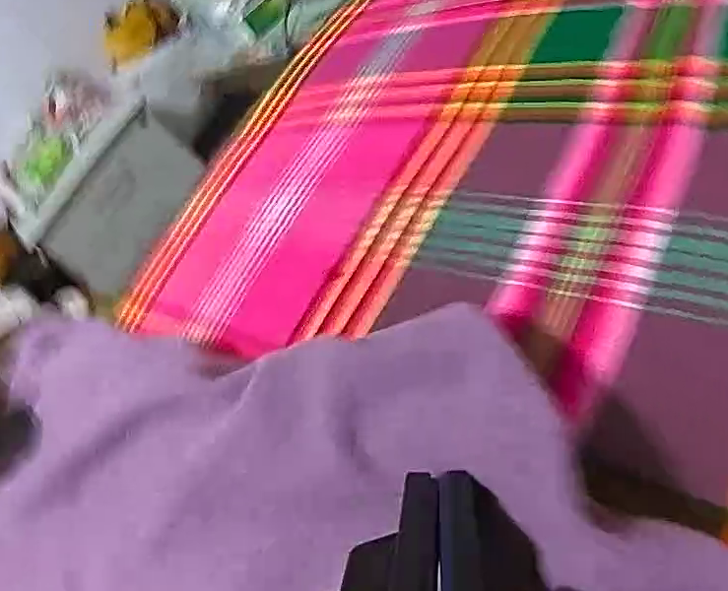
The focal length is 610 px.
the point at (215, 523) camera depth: 157 mm
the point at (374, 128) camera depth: 248 mm
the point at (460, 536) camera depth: 92 mm
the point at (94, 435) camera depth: 208 mm
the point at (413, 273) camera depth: 183 mm
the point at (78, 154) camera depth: 1247 mm
